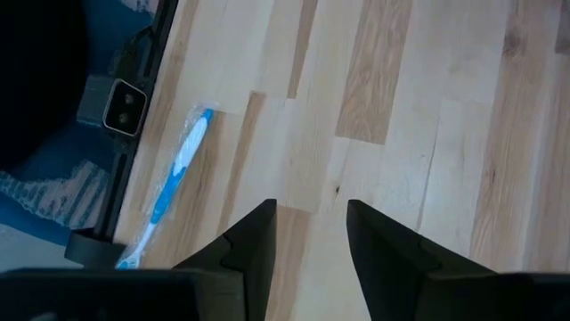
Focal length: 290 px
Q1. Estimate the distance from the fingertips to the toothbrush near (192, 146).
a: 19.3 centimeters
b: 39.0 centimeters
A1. a

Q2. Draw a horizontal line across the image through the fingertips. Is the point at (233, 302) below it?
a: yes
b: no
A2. a

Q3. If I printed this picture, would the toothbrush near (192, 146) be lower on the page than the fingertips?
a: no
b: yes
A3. a

